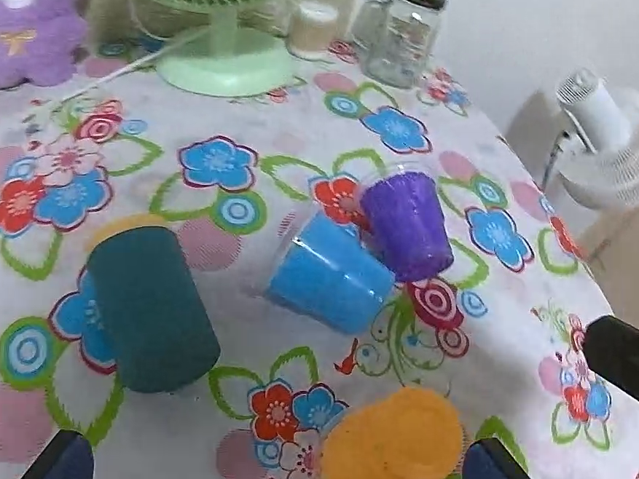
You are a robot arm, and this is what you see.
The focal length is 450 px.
Prompt: For the orange cup near <390, 448>, the stationary target, which direction must the white floor fan be moved horizontally in the image?
Response: left

Prompt: From this view, does the blue cup near <329, 283> appear narrower than 100 mm?
Response: yes

Prompt: For the blue cup near <329, 283> to end up at the white floor fan, does it shift right or left?
Response: right

Prompt: What horizontal direction, left or right, takes the small white pot near <313, 28> to the purple plush toy in this picture?
Response: left

Prompt: So in this shot, is the dark teal cup near <151, 306> right or left of the blue cup near <329, 283>?
Response: left

Prompt: Relative to the dark teal cup near <151, 306>, which way is the purple cup near <406, 223> in the photo: right or left?
Response: right

